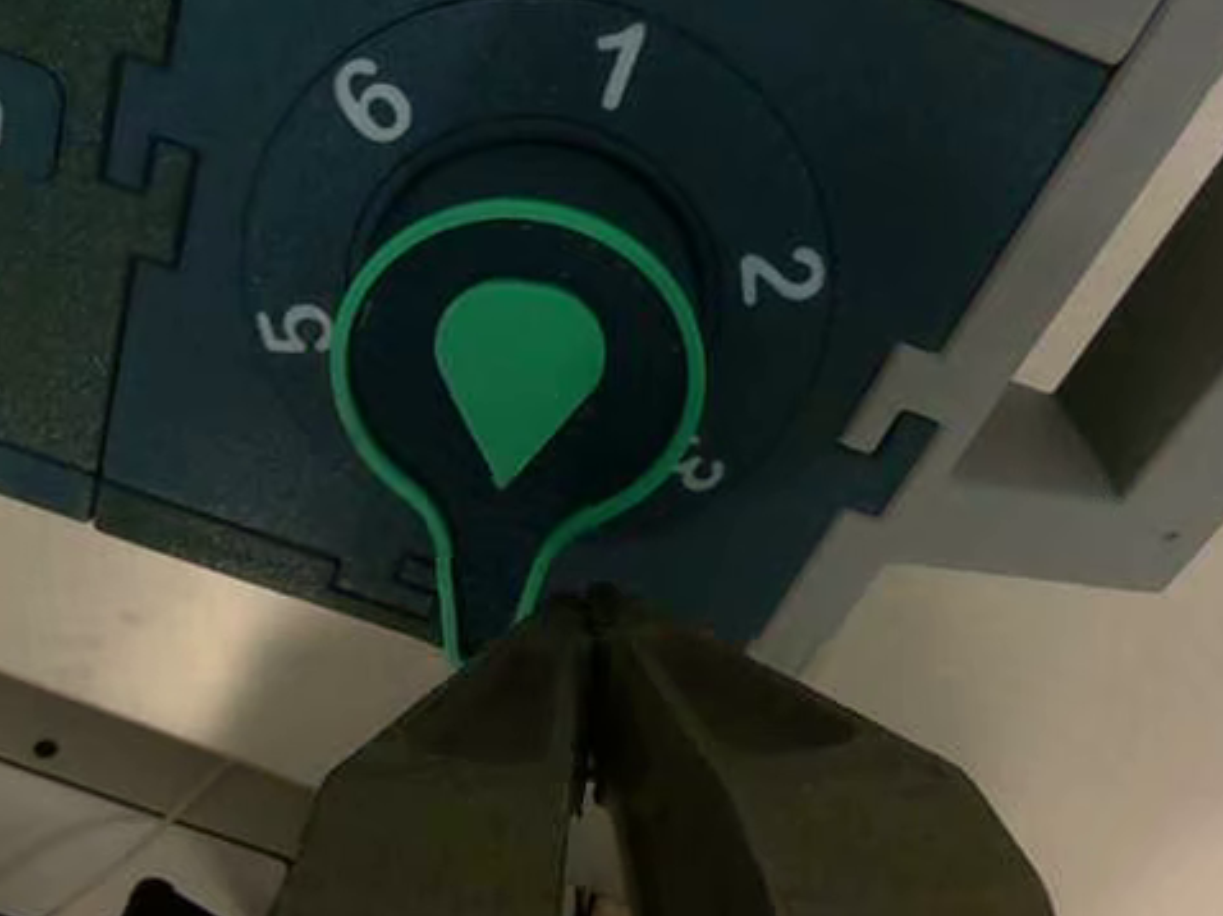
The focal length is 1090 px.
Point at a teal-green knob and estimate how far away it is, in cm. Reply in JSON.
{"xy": [520, 372], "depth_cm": 11.7}
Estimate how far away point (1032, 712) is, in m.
0.277
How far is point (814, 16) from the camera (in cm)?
11.4
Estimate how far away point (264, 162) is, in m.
0.129
